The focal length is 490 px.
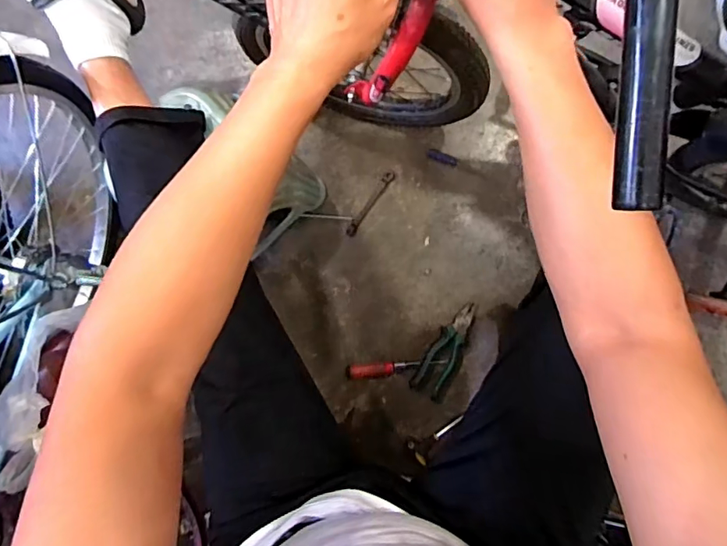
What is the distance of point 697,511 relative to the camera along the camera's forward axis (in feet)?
0.856

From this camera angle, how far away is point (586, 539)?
424mm

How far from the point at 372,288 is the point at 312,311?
0.126m

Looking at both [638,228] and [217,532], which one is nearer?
[638,228]

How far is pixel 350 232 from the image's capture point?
37.13 inches

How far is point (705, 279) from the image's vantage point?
89.0 cm

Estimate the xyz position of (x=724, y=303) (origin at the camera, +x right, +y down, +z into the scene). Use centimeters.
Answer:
(59.4, 4.9, 81.1)

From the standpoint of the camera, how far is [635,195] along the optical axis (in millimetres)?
232

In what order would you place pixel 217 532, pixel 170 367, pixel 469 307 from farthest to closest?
pixel 469 307
pixel 217 532
pixel 170 367

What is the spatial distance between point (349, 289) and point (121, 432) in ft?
2.258

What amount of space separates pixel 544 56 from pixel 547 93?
0.026m

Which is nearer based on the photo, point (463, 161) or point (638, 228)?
point (638, 228)

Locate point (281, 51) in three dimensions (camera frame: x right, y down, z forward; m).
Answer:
(-0.056, -0.154, 0.341)

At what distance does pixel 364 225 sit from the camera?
94.1cm

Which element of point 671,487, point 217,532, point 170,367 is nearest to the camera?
point 671,487

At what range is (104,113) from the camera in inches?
26.55

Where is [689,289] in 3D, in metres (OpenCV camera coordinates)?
(0.592, 0.030, 0.894)

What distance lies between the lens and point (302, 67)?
0.331 meters

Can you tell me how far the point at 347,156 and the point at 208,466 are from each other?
599 mm

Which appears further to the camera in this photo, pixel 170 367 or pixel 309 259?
pixel 309 259

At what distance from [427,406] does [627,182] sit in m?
0.751

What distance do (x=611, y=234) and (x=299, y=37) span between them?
25.6 centimetres

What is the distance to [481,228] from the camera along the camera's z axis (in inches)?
36.58
